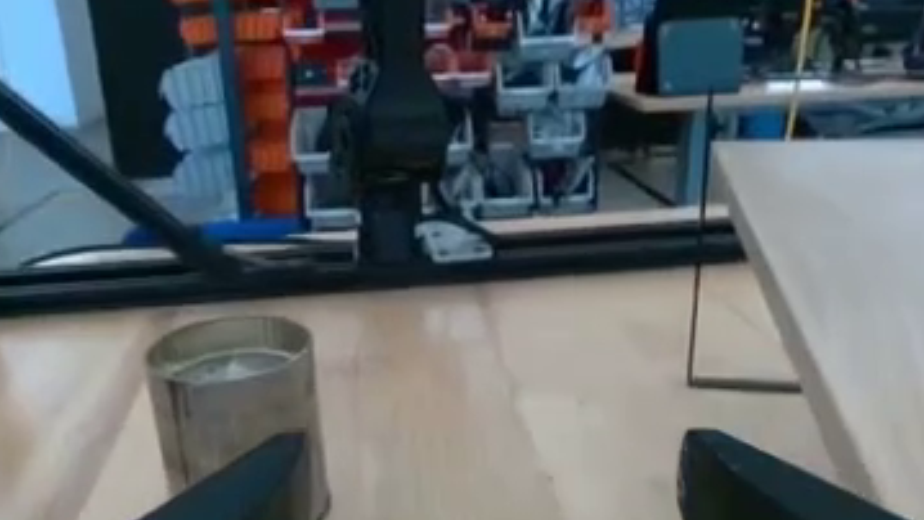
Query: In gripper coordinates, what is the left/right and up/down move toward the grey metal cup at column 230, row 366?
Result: 3.7 inches to the left, 3.9 inches down.
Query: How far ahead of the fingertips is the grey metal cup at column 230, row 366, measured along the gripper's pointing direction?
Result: 10.0 inches.
